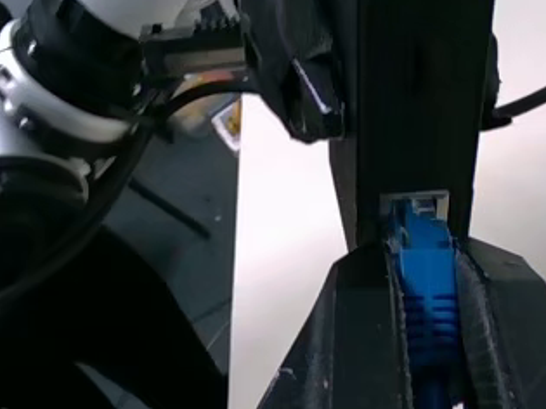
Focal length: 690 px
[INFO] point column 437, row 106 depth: 103 millimetres
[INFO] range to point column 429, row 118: 104 millimetres
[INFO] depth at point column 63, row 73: 265 millimetres
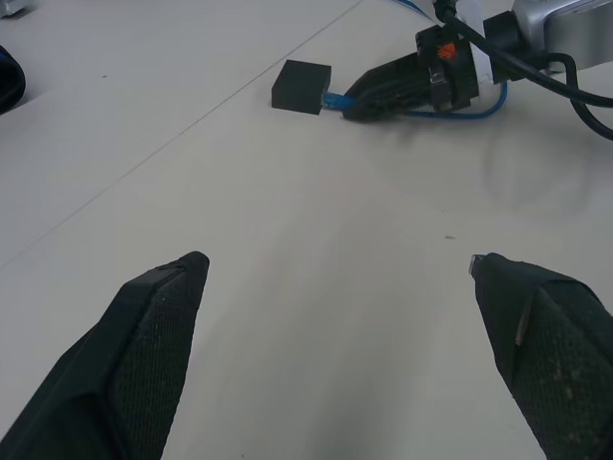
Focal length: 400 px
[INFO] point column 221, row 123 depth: 324 millimetres
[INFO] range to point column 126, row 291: 74 millimetres
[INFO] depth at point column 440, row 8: 264 millimetres
